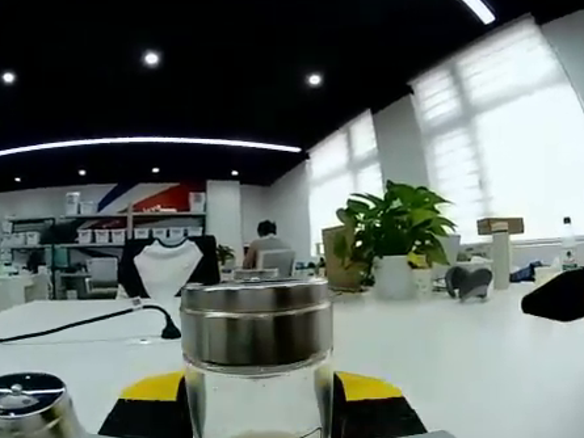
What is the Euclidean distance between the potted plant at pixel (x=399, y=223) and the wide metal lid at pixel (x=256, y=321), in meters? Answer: About 0.758 m
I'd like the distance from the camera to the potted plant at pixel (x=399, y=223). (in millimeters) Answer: About 718 mm
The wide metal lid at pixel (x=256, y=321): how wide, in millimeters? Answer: About 25 mm
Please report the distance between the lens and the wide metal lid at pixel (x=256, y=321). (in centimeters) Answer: About 7.7 cm
